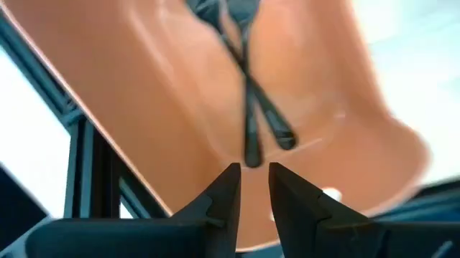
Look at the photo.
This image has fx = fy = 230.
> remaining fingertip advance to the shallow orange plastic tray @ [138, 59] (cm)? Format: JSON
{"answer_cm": 8.5}
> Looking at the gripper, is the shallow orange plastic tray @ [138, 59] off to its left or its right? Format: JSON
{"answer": "left"}
